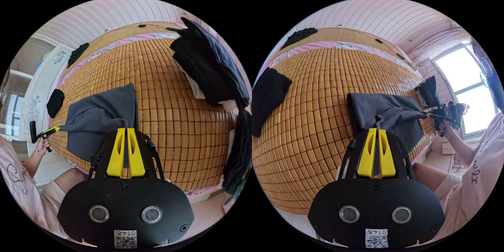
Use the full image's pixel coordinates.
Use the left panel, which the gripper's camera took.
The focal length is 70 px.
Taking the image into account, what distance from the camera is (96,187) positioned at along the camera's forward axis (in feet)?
0.137

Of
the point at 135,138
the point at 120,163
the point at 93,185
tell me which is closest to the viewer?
the point at 93,185

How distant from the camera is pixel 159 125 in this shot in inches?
7.73

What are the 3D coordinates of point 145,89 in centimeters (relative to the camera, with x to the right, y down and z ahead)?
(6.5, -13.1, 22.3)

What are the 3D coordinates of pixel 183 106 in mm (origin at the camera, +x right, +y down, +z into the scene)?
(171, -64, 172)

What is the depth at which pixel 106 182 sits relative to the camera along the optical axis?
0.045 metres

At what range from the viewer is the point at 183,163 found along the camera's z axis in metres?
0.159

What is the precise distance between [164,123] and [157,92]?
0.104 metres

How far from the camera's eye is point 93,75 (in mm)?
353

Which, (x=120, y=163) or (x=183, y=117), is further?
(x=183, y=117)

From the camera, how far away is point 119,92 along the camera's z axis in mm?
241

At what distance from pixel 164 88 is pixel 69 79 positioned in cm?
85.5

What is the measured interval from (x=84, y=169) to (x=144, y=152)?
1.183ft

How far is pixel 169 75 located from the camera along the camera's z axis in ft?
0.637

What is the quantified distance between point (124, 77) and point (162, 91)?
16.6 centimetres

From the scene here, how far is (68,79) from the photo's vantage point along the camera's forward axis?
0.554m

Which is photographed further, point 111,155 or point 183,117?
point 183,117
